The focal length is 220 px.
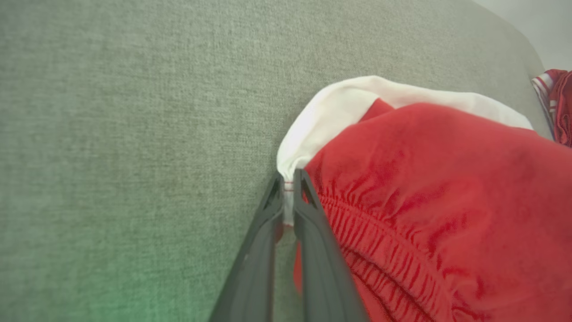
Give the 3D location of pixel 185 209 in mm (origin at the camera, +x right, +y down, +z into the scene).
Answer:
(-40, 16, 83)

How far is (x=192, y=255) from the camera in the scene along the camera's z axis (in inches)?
3.22

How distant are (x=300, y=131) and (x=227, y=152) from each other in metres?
0.037

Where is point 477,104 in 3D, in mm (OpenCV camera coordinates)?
(134, -46, 147)

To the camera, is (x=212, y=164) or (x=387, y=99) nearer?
(x=212, y=164)

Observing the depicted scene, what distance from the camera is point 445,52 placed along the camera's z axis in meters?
0.190

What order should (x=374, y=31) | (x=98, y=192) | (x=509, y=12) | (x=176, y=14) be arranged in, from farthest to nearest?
(x=509, y=12) → (x=374, y=31) → (x=176, y=14) → (x=98, y=192)

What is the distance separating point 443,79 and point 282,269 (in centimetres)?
19.7

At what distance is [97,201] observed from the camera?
73mm

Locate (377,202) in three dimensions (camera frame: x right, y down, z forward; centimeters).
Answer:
(4.5, 1.6, 10.5)

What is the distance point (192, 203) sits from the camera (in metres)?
0.085

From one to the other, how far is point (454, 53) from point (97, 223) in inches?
11.33

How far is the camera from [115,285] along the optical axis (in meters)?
0.071

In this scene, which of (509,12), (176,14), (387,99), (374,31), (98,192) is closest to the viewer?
(98,192)

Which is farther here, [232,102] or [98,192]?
[232,102]

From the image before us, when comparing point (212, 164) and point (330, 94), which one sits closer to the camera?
point (212, 164)

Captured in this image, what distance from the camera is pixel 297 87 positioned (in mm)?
114

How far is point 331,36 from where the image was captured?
0.134 meters

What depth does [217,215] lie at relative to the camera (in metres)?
0.087

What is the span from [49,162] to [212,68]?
7.1 centimetres

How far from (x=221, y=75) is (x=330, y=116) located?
0.057 meters

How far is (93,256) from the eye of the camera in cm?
7.0

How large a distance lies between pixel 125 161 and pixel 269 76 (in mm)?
75
